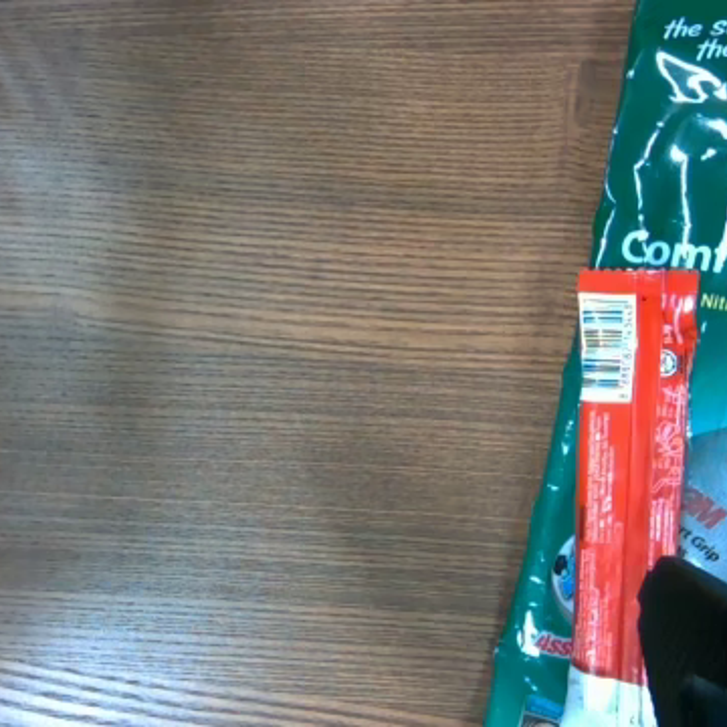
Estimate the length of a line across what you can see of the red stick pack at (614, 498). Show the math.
Physical size ≈ 2.8 cm
Edges: (578, 497), (679, 500)
Apparent size = √((679 - 578)² + (500 - 497)²) = 101 px
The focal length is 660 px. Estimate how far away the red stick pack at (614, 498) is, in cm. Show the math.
Distance from the camera = focal length × physical size / apparent size = 660 × 2.8 / 101 = 18.3 cm
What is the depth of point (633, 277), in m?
0.192
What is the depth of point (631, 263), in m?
0.196
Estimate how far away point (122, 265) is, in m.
0.223
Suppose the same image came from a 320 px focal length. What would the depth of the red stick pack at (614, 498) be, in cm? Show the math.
Distance from the camera = focal length × physical size / apparent size = 320 × 2.8 / 101 = 8.9 cm
